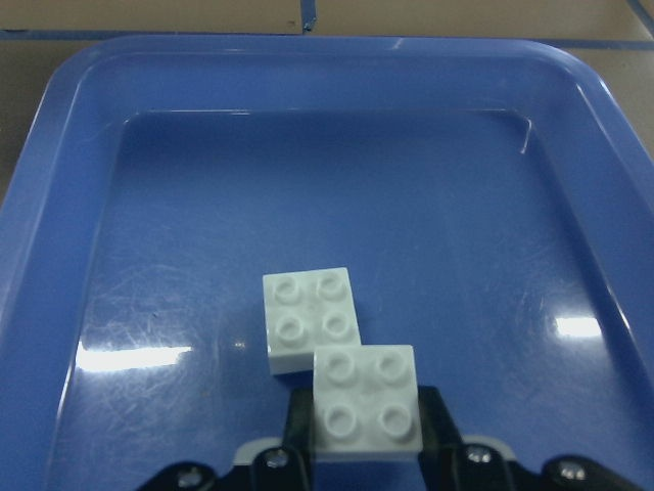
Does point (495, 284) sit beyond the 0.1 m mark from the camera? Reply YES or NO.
YES

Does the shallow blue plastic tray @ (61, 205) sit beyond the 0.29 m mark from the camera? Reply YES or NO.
NO

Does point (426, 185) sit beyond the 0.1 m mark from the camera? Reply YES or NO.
YES

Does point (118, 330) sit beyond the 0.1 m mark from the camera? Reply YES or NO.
YES

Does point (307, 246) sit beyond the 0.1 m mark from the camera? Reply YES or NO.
YES

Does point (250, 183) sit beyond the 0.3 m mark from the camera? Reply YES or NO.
NO

